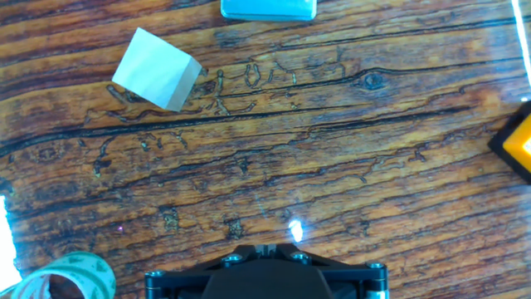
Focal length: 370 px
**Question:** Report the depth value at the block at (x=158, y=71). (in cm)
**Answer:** Estimated at 37.3cm.

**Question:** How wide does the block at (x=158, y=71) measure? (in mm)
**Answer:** I'd put it at 74mm.

